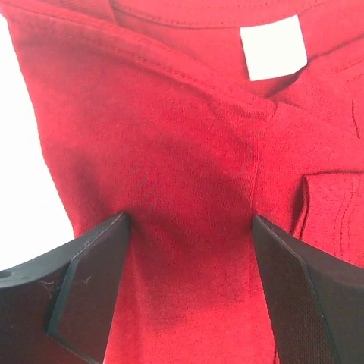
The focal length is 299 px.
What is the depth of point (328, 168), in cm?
14.7
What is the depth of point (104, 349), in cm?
11.2
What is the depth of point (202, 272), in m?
0.151
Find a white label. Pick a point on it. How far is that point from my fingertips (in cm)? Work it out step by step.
Where the fingertips would meet: at (188, 220), depth ≈ 14.9 cm
White label: at (274, 49), depth ≈ 13.6 cm
Ahead = object depth − fingertip depth = 13.6 − 14.9 = -1.3 cm
Right of the fingertips ≈ 4.0 cm
Down from the fingertips ≈ -8.0 cm
Straight-line distance = √(ahead² + right² + down²) = √((-1.3)² + 4.0² + (-8.0)²) = 9.0 cm
